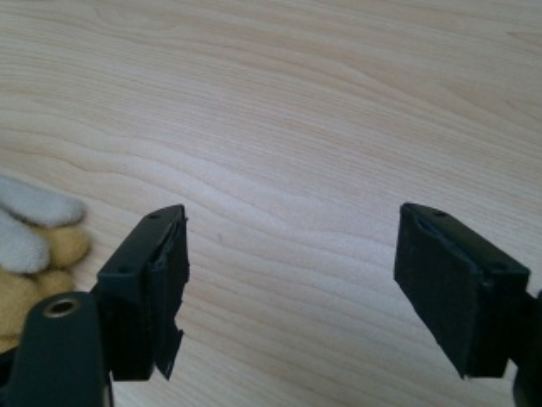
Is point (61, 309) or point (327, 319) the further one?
point (327, 319)

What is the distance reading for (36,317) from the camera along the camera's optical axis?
62mm

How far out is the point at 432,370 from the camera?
15.1cm

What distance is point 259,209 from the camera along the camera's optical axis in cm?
19.2

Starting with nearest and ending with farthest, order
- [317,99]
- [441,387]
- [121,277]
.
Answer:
[121,277] < [441,387] < [317,99]

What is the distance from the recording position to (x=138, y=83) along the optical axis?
0.792ft

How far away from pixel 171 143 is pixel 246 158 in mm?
47

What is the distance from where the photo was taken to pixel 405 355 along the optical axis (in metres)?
0.155

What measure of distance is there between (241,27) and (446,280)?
23.5cm

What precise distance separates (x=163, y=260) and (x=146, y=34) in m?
0.240

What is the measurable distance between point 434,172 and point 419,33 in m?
0.106

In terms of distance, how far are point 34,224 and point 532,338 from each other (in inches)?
8.25

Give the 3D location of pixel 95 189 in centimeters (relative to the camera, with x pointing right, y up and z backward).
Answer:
(-10.0, 0.8, -20.5)

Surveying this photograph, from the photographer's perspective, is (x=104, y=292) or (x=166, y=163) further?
(x=166, y=163)

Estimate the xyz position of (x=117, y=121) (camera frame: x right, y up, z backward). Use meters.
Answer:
(-0.096, 0.052, -0.228)

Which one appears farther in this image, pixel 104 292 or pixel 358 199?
pixel 358 199

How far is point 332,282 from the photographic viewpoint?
171 mm

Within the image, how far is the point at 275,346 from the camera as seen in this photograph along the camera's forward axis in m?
0.159

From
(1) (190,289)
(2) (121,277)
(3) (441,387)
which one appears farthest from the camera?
(1) (190,289)

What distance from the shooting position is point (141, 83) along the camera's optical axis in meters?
0.241

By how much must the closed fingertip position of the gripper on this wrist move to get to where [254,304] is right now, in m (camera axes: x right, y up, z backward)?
(-0.013, -0.038, -0.056)

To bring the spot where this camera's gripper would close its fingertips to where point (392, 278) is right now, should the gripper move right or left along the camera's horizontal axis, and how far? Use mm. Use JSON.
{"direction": "right", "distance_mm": 50}

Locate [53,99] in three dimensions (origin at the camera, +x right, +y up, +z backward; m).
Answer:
(-0.147, 0.070, -0.242)

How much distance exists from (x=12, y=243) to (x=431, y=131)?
218mm

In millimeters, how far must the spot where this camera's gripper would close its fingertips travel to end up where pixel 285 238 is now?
71

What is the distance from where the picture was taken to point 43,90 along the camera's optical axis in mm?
246

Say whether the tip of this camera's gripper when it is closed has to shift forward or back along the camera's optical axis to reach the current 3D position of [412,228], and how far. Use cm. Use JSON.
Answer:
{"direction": "back", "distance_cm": 1.8}
